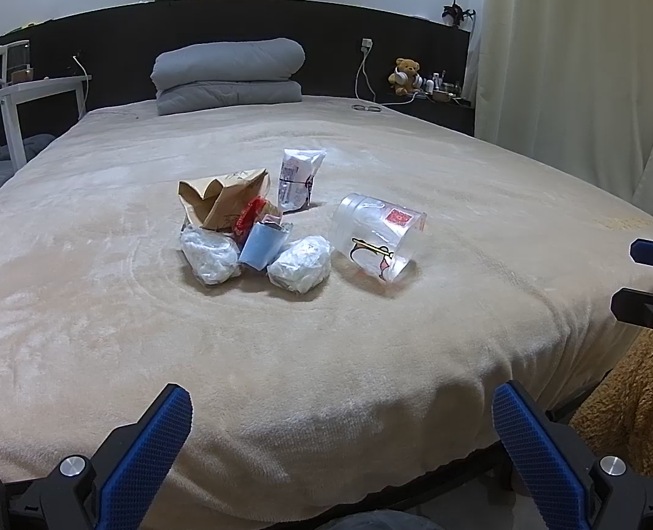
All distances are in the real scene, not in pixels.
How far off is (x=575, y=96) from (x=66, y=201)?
1.87 meters

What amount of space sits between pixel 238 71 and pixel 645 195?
173.9 centimetres

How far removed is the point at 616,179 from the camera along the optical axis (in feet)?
3.85

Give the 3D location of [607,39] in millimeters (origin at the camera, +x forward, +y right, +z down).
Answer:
(1068, 1187, -1003)

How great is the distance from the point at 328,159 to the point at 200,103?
1.07 meters

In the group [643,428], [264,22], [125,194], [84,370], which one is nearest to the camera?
[84,370]

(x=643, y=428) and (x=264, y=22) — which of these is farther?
(x=264, y=22)

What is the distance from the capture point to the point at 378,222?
333mm

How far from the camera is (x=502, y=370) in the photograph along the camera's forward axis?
0.30 m

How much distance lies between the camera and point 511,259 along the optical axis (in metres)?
0.42

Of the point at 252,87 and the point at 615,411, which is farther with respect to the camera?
the point at 252,87

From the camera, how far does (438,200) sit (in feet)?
1.80

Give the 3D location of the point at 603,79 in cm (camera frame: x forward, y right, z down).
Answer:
(114.6, 116.8, -82.4)

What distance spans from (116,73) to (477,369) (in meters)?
2.13

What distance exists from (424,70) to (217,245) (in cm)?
238.5

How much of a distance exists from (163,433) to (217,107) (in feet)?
5.28

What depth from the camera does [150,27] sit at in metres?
1.55

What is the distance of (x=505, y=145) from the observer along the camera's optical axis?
6.284 feet

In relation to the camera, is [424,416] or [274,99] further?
[274,99]

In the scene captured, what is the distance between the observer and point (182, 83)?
1.41 meters

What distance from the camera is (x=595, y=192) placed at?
2.556 ft

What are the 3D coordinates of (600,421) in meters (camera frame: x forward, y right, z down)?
(0.339, 0.330, 0.186)

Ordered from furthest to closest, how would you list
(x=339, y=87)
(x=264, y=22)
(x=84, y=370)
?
(x=339, y=87), (x=264, y=22), (x=84, y=370)
